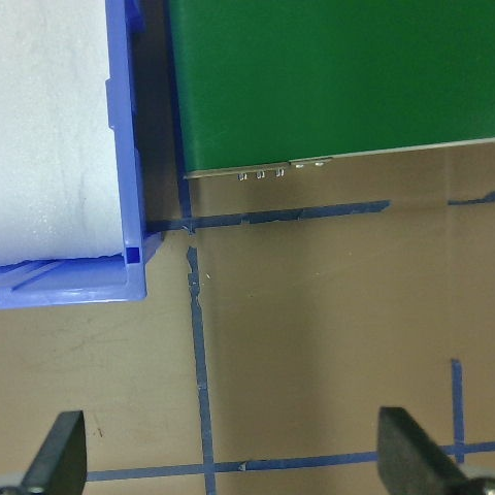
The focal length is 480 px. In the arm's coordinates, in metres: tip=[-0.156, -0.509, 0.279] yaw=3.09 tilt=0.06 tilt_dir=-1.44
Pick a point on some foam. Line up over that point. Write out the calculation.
Foam: at (19, 67)
Spot straight below the gripper: (209, 294)
Error right in the image: about -0.155 m
Error up in the image: about 0.199 m
Image right, in the arm's axes = (cos(yaw), sin(yaw)) = (cos(3.09), sin(3.09)) = (-0.999, 0.052)
Image up, in the arm's axes = (-sin(yaw), cos(yaw)) = (-0.052, -0.999)
Move = error right * image right + error up * image up = -0.155 * (-0.999, 0.052) + 0.199 * (-0.052, -0.999) = (0.144, -0.207) m
Target = tip + move = (-0.156, -0.509) + (0.144, -0.207) = (-0.012, -0.716) m
Distance to move = sqrt(0.144^2 + (-0.207)^2) = 0.252 m
Lined up before the move (within 0.02 m)? 0.252 >= 0.02, so no
